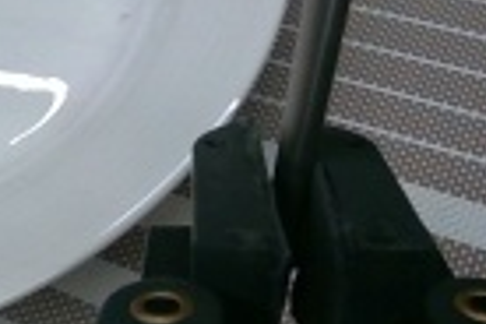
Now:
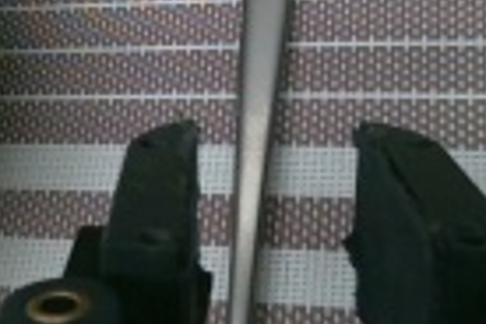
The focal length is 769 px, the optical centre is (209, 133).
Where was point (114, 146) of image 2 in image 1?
hidden
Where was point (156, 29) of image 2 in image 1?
[390, 75]
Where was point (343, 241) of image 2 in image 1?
out of view
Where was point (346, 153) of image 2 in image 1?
out of view
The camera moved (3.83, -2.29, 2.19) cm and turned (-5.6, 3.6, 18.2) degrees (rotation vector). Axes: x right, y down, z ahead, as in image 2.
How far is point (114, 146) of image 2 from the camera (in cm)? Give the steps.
Same point in image 1: hidden, so can't triangulate
Estimated depth: about 17.6 cm
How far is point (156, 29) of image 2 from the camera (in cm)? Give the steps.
Same point in image 1: (390, 75)
Lens distortion: small
Corrected for the turn = (390, 75) rotated by (5.6, -3.6, -18.2) degrees = (304, -46)
Shift in x = 304 - 156 = 148 px
Pixels from centre = 304 - 209 = 95 px
Depth = (focal length * move right - pixels from centre * move ahead) / shift = (769 * 3.83 - 95 * 2.19) / 148 = (2945.27 - 208.05) / 148 = 2737.22 / 148 = 18.5 cm
